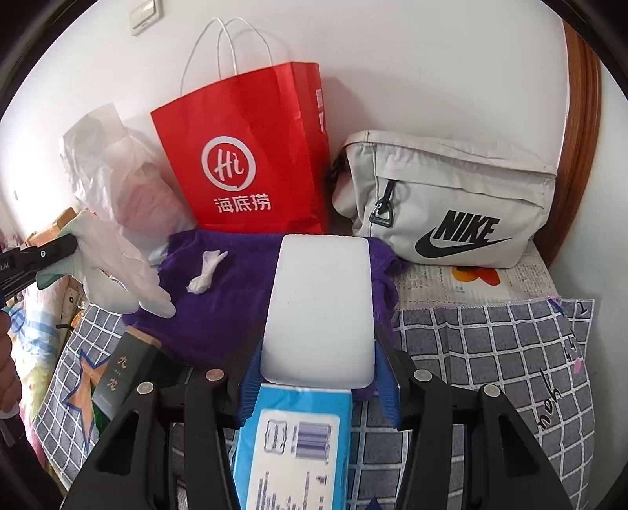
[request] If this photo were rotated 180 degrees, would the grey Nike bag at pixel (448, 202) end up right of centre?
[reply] No.
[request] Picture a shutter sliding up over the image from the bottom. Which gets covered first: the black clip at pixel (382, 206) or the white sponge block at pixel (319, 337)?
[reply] The white sponge block.
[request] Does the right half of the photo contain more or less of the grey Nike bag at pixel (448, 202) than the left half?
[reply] More.
